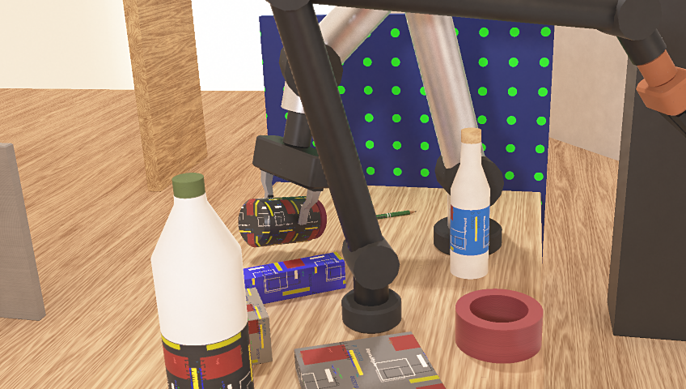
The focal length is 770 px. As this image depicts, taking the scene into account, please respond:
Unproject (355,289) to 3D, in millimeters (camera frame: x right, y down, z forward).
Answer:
(17, 131, 1062)

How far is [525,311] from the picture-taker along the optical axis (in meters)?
1.020

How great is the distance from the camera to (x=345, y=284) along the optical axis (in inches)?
46.61

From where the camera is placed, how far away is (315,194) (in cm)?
119.4

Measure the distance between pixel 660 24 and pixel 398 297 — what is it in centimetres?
131.9

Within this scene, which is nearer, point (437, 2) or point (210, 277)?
point (210, 277)

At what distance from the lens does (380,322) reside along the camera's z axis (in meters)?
1.045

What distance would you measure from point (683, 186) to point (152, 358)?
164.1 centimetres

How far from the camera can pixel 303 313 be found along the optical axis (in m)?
1.117

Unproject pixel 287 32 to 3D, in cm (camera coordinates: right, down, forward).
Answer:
(-6.6, -19.2, 91.5)

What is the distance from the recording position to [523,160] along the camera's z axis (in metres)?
1.540

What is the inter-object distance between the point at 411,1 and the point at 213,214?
384 mm

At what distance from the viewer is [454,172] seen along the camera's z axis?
1.233m

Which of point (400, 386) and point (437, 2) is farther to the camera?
point (437, 2)

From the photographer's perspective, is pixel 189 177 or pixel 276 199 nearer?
pixel 189 177

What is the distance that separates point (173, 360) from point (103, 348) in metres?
1.740

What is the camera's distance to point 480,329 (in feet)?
3.170

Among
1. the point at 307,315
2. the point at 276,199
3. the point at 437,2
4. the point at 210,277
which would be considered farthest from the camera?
the point at 276,199

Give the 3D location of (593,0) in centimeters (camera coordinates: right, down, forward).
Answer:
(32.8, -25.3, 100.6)

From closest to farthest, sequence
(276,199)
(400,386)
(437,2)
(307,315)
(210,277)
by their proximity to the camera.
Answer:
1. (210,277)
2. (400,386)
3. (437,2)
4. (307,315)
5. (276,199)

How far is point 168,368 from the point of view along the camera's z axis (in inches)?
30.40

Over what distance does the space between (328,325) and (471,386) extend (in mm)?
237

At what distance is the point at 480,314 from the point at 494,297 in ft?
0.103
